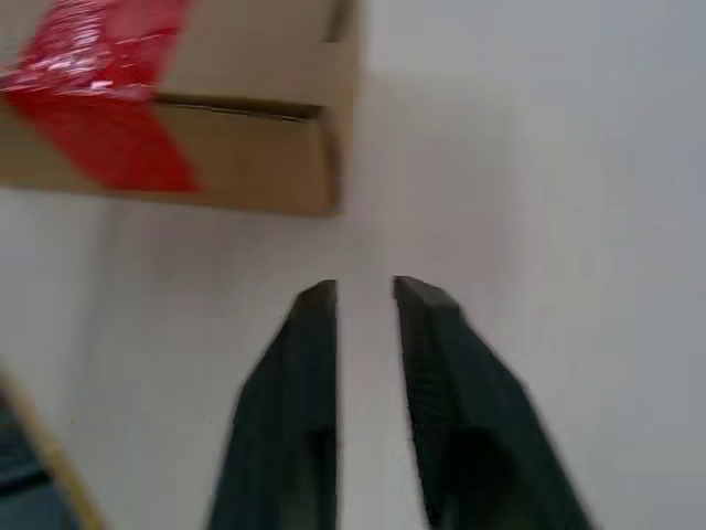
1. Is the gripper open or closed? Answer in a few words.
Slightly open
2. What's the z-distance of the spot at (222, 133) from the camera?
approx. 12.8 cm
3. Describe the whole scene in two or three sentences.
Two dark gripper fingers point over a plain white surface. A taped cardboard box sits at the upper left, partly out of view. At the lower left corner, part of something dark with a tan edge can be seen.
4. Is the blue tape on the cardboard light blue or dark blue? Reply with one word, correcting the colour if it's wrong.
Red
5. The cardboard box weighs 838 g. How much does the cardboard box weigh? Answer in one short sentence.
The cardboard box weighs 838 g.
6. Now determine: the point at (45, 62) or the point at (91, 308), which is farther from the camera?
the point at (91, 308)
